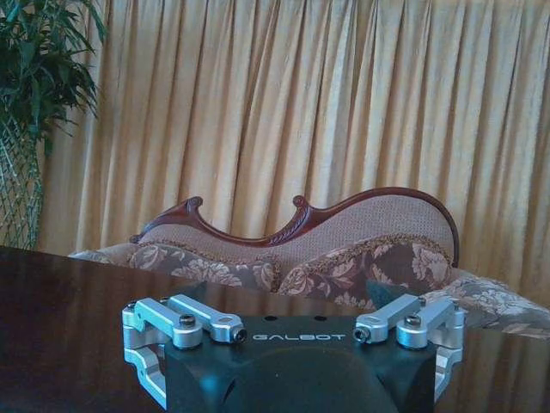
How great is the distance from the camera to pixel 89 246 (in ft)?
8.086

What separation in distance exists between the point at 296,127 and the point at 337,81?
1.318 feet

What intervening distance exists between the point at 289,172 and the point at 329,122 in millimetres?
423

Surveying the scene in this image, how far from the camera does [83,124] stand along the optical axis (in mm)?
2442

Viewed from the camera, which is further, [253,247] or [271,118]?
[271,118]

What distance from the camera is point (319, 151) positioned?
2.244 m

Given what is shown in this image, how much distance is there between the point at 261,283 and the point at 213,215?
3.108 ft

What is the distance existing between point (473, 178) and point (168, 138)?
6.802 feet

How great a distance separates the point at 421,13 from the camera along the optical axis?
7.148 feet

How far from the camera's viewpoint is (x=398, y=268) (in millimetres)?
1415

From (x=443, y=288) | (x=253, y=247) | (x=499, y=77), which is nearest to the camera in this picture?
(x=443, y=288)

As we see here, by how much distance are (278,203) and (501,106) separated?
5.126 ft

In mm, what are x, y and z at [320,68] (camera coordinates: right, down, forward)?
(326, -937, 2238)

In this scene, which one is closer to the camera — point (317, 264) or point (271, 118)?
point (317, 264)

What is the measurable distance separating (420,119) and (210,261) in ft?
5.360

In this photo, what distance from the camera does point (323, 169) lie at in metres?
2.226

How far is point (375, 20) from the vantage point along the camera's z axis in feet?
7.232

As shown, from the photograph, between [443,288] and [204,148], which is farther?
[204,148]

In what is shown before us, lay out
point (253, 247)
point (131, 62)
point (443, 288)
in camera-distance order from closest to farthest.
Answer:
point (443, 288) < point (253, 247) < point (131, 62)

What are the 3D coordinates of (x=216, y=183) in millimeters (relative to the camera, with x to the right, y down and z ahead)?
(-381, -177, 2372)

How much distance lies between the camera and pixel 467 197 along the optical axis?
2.152m

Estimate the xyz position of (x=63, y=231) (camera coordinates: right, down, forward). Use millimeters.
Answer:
(-1563, 173, 2508)

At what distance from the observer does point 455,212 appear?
7.052ft
